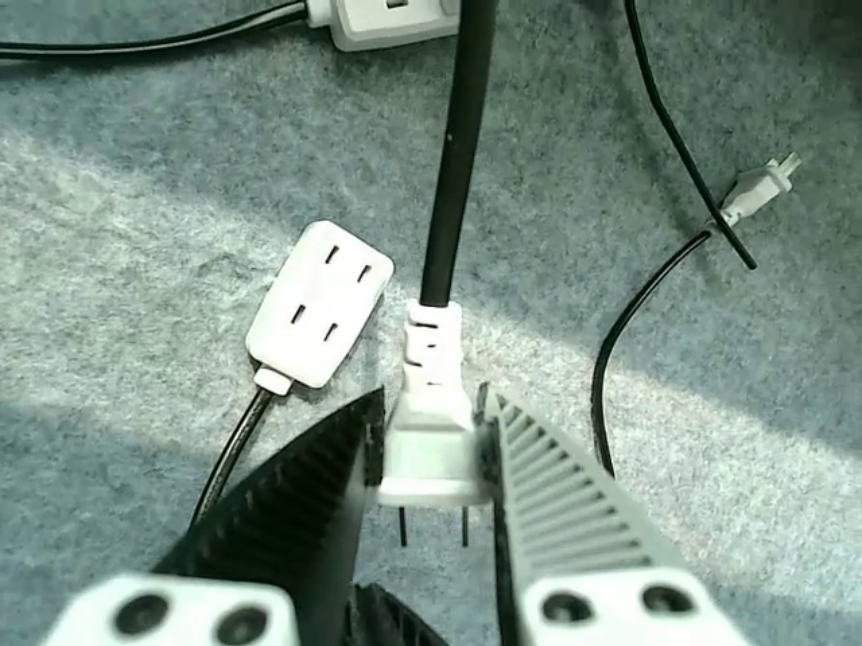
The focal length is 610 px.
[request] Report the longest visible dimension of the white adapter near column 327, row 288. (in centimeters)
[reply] 5.7 cm.
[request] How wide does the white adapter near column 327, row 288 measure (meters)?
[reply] 0.032 m.
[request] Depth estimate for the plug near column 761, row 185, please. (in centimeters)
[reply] 25.8 cm.
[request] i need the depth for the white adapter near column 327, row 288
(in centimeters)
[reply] 19.4 cm.
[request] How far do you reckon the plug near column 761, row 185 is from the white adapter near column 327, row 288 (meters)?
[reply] 0.190 m.
